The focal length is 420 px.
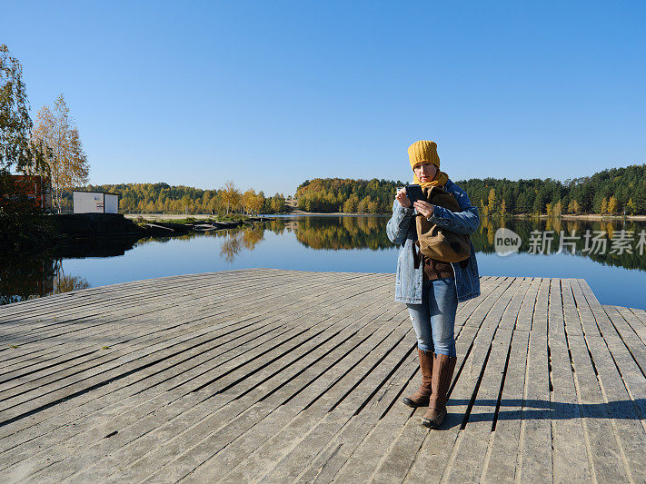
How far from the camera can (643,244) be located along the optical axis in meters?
28.5

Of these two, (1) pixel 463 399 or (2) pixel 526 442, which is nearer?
(2) pixel 526 442

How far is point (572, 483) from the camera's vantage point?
1845mm

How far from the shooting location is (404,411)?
2.59 metres

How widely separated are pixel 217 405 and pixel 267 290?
4.37m

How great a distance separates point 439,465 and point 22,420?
249 cm

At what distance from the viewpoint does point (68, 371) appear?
11.1ft

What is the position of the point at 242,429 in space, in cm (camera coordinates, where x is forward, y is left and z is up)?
(244, 47, -110)

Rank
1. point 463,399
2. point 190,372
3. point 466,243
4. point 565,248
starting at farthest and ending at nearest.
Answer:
1. point 565,248
2. point 190,372
3. point 463,399
4. point 466,243

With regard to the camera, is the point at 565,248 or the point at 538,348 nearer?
the point at 538,348

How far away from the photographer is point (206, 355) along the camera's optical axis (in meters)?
3.78

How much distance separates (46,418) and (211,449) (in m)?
1.19

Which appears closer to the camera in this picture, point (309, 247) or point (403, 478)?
point (403, 478)

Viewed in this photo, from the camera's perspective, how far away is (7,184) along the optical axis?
21.0 m

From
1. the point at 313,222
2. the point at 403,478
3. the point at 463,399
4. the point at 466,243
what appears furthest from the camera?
the point at 313,222

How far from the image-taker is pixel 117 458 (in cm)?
219

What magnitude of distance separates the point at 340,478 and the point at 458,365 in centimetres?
180

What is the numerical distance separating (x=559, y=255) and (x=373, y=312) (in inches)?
860

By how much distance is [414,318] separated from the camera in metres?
2.49

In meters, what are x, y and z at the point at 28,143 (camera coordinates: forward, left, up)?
(22.29, 15.49, 5.21)

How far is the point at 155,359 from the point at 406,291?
8.02 feet

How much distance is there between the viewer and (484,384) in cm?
299

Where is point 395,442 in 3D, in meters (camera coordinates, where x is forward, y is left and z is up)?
(2.24, -0.39, -1.08)
